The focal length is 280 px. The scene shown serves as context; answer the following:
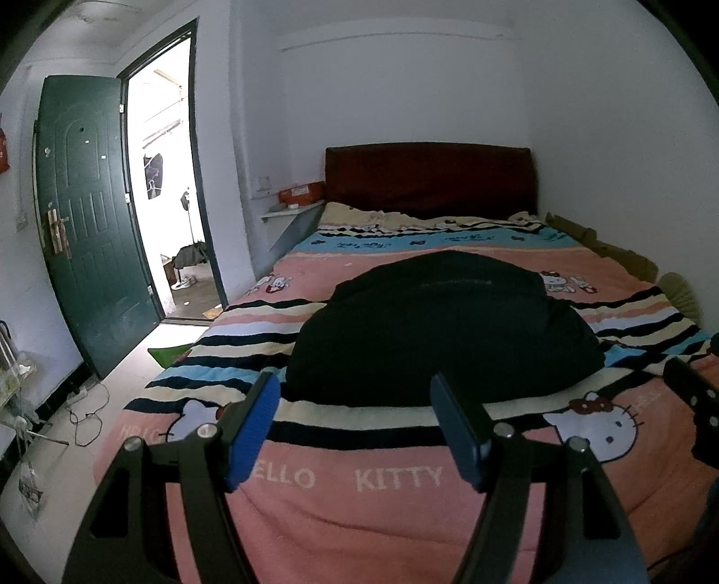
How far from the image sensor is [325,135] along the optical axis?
1.681 metres

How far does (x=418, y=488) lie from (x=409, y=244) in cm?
114.5

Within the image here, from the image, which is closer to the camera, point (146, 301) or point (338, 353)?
point (338, 353)

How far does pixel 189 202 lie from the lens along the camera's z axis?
2324 mm

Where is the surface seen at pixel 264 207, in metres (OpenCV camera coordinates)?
(-0.544, -0.568, 1.515)

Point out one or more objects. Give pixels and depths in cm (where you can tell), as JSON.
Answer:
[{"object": "opened green door", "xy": [90, 216]}, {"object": "Hello Kitty blanket", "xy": [405, 517], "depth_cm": 21.5}]

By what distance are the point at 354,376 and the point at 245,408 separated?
0.293m

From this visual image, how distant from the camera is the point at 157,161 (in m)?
2.155

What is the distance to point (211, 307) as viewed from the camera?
6.456 feet

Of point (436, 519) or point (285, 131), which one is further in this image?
point (285, 131)

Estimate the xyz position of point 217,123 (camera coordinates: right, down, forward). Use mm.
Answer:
(-728, -943, 1089)

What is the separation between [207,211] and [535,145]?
217.5cm

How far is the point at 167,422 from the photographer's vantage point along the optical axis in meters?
0.328

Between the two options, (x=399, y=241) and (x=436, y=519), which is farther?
(x=399, y=241)

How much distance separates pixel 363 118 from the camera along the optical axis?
1.593 metres

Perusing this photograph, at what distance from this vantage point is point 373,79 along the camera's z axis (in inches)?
57.06

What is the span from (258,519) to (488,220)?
1.711m

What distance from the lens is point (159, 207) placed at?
7.695ft
